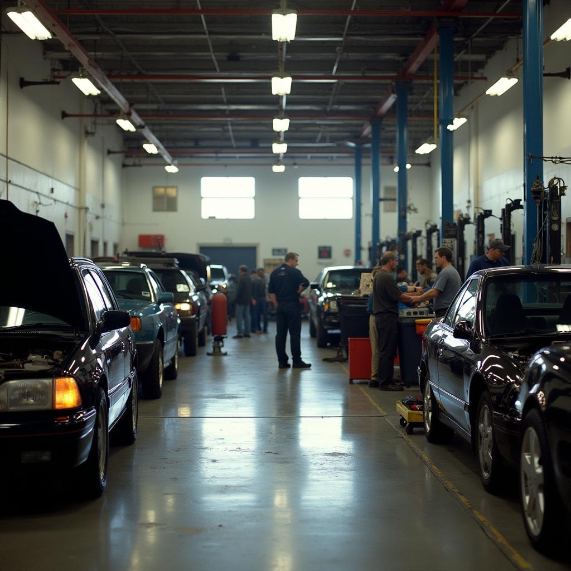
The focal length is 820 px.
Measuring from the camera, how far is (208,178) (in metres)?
34.3

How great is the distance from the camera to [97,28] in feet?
59.8

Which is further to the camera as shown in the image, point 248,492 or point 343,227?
point 343,227

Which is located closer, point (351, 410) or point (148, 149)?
point (351, 410)

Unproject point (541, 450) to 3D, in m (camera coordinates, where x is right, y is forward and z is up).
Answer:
(1.23, 3.96, -0.80)

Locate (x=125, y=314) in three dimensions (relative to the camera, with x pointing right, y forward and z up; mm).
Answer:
(-1164, 5973, -213)

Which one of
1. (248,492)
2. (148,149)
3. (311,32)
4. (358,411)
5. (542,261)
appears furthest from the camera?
(148,149)

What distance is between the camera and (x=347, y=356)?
606 inches

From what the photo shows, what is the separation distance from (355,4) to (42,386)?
13.7m

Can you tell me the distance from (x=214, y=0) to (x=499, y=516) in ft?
45.4

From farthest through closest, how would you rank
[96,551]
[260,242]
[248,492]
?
[260,242], [248,492], [96,551]

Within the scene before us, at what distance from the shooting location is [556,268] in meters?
6.07

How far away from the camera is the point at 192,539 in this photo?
4426 mm

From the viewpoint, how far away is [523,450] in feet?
14.2

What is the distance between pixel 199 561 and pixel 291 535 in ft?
2.11

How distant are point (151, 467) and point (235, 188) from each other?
94.0 ft

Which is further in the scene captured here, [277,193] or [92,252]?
[277,193]

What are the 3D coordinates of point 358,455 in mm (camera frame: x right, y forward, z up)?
(606, 6773, -1403)

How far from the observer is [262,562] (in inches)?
159

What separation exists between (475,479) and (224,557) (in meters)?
2.38

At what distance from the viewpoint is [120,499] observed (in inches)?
209

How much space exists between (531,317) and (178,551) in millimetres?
3135

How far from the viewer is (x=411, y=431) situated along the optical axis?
7.75 m
